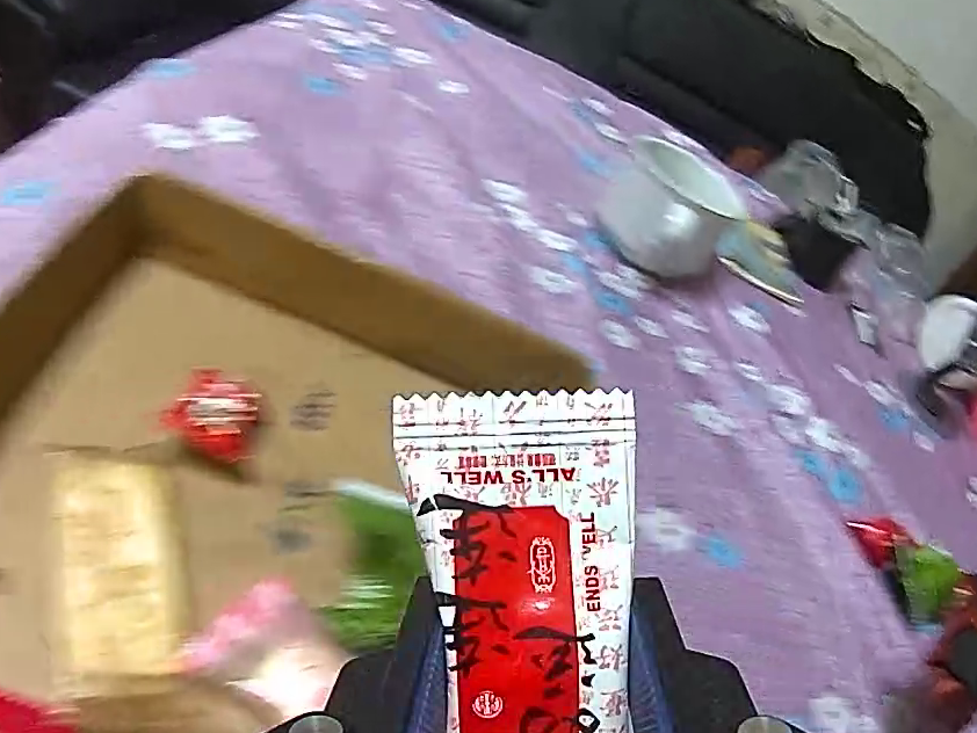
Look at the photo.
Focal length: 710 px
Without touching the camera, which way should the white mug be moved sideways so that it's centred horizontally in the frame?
left
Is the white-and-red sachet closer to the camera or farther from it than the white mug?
closer
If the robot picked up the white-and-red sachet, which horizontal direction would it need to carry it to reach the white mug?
right
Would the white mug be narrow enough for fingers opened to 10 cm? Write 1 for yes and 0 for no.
1
